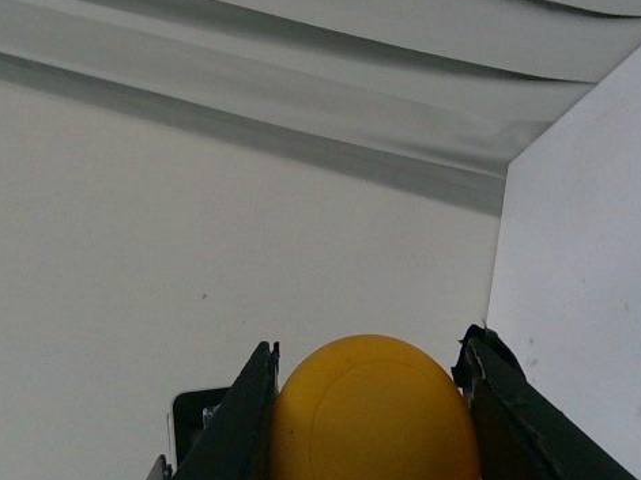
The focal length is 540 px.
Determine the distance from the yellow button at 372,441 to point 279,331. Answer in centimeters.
Approx. 75.2 cm
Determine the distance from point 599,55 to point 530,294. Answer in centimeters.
Approx. 31.0 cm
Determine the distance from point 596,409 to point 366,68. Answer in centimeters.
Approx. 46.4 cm
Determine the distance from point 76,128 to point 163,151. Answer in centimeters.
Approx. 14.6 cm
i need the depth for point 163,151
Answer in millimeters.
Approx. 865 mm
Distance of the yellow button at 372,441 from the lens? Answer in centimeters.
Approx. 8.5 cm
